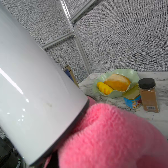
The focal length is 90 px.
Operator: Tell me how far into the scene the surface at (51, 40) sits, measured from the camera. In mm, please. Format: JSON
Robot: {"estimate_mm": 705}
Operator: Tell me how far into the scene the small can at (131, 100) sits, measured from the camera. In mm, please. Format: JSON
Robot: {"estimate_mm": 390}
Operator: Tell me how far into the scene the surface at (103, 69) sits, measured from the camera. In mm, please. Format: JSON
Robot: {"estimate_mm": 855}
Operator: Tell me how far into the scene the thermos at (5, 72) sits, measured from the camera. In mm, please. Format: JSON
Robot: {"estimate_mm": 54}
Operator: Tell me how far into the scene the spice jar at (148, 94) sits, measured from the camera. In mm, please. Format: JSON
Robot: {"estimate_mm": 337}
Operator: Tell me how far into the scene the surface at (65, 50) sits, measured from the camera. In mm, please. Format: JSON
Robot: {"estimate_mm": 778}
